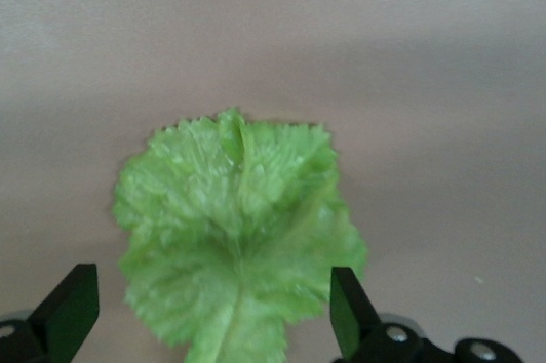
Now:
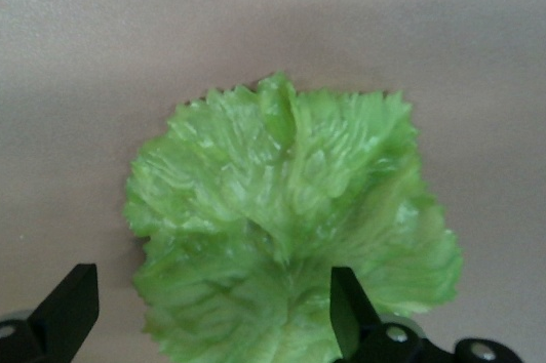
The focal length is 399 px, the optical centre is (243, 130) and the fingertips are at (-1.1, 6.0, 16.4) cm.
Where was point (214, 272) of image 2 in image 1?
[180, 258]
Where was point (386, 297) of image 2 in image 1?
[311, 278]
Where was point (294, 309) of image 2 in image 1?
[244, 291]
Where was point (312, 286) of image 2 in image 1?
[258, 272]
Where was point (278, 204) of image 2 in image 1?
[231, 206]
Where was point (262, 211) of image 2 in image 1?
[219, 212]
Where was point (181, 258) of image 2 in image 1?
[156, 247]
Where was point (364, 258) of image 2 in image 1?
[295, 249]
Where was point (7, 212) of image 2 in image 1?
[17, 210]
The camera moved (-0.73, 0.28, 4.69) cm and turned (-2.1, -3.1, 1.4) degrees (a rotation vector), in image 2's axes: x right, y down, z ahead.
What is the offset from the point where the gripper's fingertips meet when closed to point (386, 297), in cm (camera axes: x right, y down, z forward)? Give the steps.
Match in image 1: (311, 278)
Lens distortion: small
With the camera's turn undone = (311, 278) rotated by (2.1, 3.1, -1.4) degrees = (336, 261)
Parallax in x = 336 - 386 = -50 px
Pixels from centre = 336 - 243 = 93 px
Depth = (focal length * move right - pixels from centre * move ahead) / parallax = (399 * (-0.73) - 93 * 4.69) / (-50) = (-291.27 - 436.17) / (-50) = -727.44 / (-50) = 14.5 cm
Right of the camera = (x - centre x) * depth / focal length = (386 - 243) * 14.5 / 399 = 5.2 cm
Down from the camera = (y - centre y) * depth / focal length = (297 - 130) * 14.5 / 399 = 6.1 cm
From the fingertips = (right, down, depth) - fingertips = (5.2, 6.1, 14.5) - (-1.1, 6.0, 16.4) = (6.3, 0.1, -1.9) cm
Would the fingertips close on that exact spot? no
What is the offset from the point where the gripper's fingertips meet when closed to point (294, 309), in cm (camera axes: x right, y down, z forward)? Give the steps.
Match in image 1: (244, 291)
Lens distortion: small
With the camera's turn undone = (244, 291) rotated by (2.1, 3.1, -1.4) degrees = (269, 274)
Parallax in y = 274 - 309 = -35 px
Pixels from centre = 274 - 130 = 144 px
Depth = (focal length * move down - pixels from centre * move ahead) / parallax = (399 * 0.28 - 144 * 4.69) / (-35) = (111.72 - 675.36) / (-35) = -563.64 / (-35) = 16.1 cm
Right of the camera = (x - centre x) * depth / focal length = (294 - 243) * 16.1 / 399 = 2.1 cm
Down from the camera = (y - centre y) * depth / focal length = (309 - 130) * 16.1 / 399 = 7.2 cm
From the fingertips = (right, down, depth) - fingertips = (2.1, 7.2, 16.1) - (-1.1, 6.0, 16.4) = (3.2, 1.2, -0.3) cm
Would the fingertips close on that exact spot? maybe
